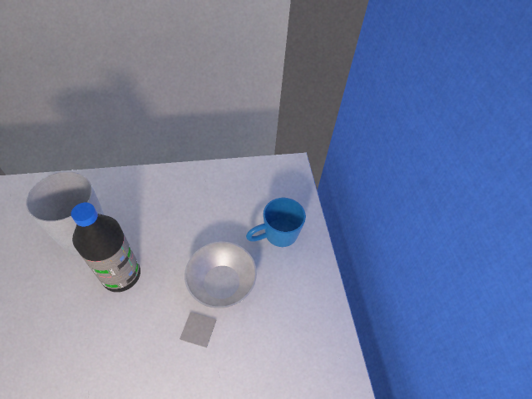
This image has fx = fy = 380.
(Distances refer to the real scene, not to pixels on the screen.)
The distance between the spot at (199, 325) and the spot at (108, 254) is 186 mm.
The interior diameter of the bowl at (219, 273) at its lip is 113 mm.
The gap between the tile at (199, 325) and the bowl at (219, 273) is 23 mm.
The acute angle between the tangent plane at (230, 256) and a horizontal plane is 49 degrees.
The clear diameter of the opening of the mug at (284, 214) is 70 mm.
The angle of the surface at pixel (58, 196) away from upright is 3 degrees.
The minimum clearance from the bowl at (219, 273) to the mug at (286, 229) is 23 mm.
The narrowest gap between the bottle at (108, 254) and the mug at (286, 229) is 192 mm.
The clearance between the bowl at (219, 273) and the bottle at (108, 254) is 85 mm.
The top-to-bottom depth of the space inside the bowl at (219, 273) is 36 mm.
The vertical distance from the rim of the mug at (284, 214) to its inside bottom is 60 mm.
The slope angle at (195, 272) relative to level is 51 degrees.
